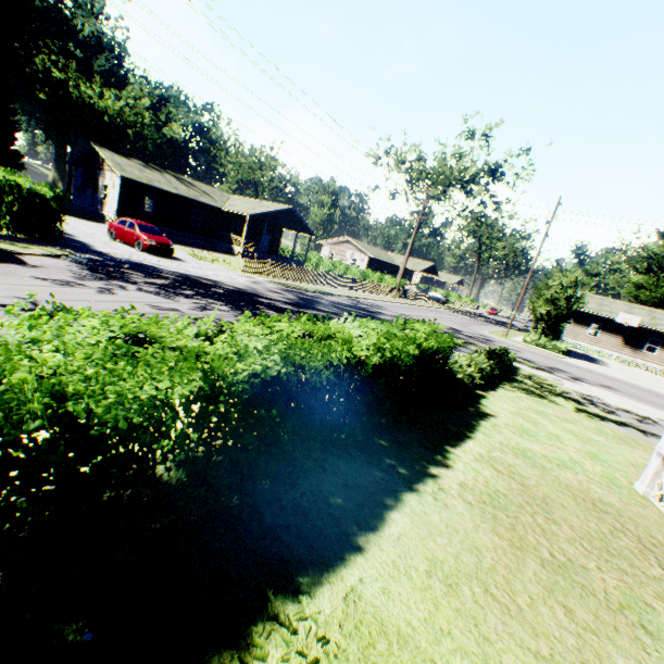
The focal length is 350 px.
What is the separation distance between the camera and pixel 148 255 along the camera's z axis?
65.1ft

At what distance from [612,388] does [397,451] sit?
63.5 ft

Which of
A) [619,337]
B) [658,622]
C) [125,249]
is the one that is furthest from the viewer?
[619,337]

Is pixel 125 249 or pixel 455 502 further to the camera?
pixel 125 249

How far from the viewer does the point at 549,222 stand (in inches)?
1114

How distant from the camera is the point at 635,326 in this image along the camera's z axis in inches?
1378

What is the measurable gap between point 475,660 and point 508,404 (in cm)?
852

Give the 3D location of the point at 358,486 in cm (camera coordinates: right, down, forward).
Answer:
(34, 202, 453)

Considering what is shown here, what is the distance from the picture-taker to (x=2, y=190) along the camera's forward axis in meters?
13.3

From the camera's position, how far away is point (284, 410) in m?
3.67

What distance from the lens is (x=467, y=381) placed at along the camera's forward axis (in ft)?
31.9

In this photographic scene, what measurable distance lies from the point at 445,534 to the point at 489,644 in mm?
1205

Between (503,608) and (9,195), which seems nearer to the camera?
(503,608)

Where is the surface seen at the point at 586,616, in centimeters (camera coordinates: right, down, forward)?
(256, 287, 349)

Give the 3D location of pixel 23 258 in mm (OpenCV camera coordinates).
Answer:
(-10144, -2419, 11404)

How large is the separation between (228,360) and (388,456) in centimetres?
355

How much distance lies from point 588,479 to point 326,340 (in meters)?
6.01

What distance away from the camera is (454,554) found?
382 centimetres

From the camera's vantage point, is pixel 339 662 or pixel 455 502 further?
pixel 455 502

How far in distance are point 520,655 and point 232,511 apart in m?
2.73

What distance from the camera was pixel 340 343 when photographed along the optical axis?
437 cm

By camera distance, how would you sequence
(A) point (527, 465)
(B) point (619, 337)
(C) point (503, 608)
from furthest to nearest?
1. (B) point (619, 337)
2. (A) point (527, 465)
3. (C) point (503, 608)

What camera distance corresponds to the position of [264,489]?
13.1 feet
